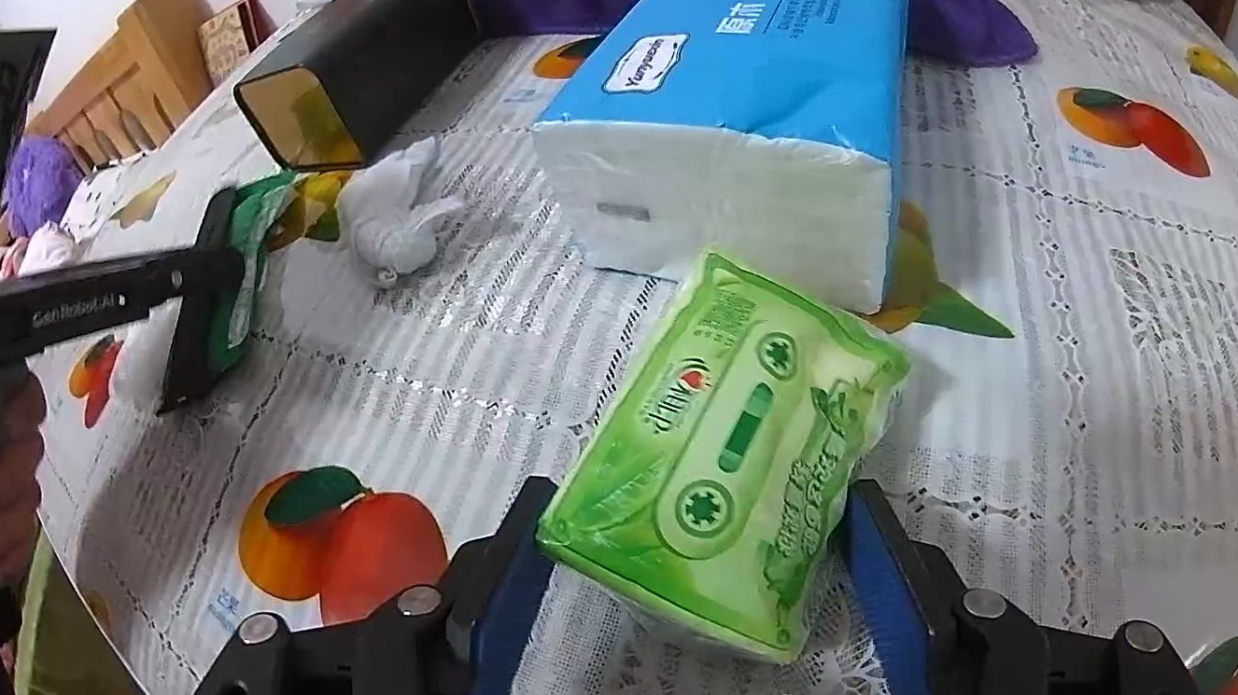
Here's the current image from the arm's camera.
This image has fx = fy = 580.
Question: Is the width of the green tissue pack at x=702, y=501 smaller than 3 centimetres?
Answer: No.

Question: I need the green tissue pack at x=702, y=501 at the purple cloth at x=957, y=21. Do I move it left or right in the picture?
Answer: Right.

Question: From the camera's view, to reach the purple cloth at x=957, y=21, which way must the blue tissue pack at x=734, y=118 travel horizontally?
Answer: Right.

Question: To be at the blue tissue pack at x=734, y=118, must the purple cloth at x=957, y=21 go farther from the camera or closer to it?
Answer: Closer.

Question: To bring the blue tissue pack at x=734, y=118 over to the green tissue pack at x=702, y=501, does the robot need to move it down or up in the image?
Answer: Down.

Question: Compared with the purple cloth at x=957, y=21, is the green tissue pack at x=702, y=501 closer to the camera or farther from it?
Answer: Closer.

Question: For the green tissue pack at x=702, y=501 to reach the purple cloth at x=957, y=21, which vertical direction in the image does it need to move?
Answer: Up.

